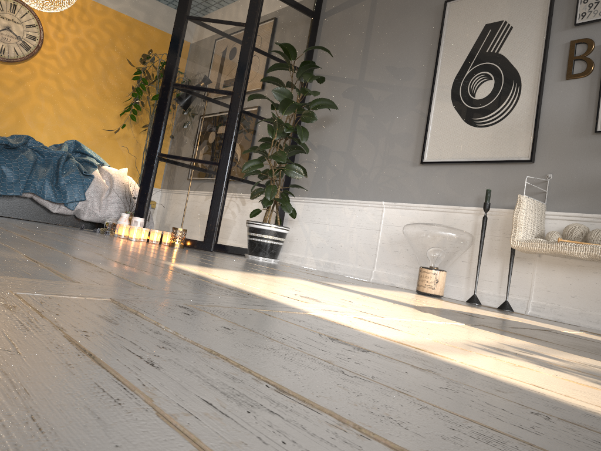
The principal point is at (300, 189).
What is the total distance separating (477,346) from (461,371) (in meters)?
0.38

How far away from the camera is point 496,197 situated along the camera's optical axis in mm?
3241

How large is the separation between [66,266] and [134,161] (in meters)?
5.52

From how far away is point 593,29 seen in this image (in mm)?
3000

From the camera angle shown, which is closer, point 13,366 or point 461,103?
point 13,366

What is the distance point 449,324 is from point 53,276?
3.64 ft

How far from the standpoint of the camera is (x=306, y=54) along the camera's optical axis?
4.92m

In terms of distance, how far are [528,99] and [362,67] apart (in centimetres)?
158

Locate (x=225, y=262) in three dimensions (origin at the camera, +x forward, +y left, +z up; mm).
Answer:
(2894, 417, -402)

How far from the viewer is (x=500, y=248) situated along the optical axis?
10.3ft

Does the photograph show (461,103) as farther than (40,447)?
Yes

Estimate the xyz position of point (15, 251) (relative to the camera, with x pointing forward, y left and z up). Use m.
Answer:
(1.48, 0.81, -0.17)

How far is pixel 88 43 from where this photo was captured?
6.21m

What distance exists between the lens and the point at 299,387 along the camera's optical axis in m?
0.56

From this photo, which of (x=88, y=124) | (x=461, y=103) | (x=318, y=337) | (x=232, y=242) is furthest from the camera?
(x=88, y=124)

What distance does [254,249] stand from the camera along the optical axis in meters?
4.06

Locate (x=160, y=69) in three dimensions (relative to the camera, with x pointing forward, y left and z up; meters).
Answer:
(5.99, 1.61, 1.39)

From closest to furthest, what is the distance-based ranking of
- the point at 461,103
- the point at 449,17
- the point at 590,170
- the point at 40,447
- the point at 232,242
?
the point at 40,447
the point at 590,170
the point at 461,103
the point at 449,17
the point at 232,242

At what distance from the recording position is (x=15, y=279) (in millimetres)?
953

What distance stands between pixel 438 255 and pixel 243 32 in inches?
88.1

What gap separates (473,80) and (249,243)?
2.05 m

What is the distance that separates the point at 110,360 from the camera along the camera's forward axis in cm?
54

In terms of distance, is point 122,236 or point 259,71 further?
point 259,71
